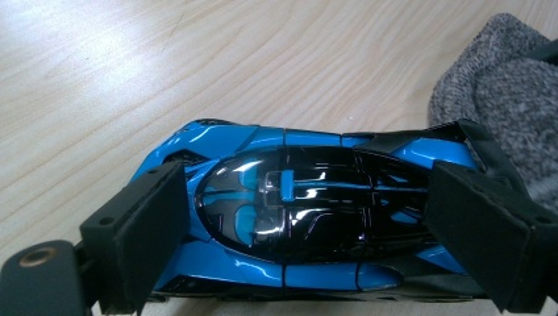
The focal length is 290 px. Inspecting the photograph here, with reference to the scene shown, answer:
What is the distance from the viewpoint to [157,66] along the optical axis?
16.6 centimetres

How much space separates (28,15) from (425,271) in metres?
0.256

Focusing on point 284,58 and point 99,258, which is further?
point 284,58

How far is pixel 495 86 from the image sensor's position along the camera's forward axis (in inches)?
5.58

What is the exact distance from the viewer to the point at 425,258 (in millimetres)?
96

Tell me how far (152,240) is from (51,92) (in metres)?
0.132

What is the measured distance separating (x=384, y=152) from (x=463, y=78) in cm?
8.2

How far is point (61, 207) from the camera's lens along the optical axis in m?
0.119

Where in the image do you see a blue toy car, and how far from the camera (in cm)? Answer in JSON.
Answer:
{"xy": [296, 211], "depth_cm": 9.5}

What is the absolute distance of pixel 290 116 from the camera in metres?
0.155

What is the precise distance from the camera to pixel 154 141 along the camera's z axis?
0.140 meters

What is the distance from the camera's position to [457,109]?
146 millimetres

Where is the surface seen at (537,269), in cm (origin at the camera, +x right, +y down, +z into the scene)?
(5.1, 2.2, 5.6)

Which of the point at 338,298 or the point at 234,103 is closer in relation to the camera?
the point at 338,298

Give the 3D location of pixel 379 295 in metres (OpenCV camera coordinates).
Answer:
(0.035, 0.048, 0.098)

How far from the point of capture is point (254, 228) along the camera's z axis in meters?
0.097

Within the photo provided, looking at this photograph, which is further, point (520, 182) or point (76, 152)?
point (76, 152)

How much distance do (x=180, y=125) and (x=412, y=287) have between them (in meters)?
0.123
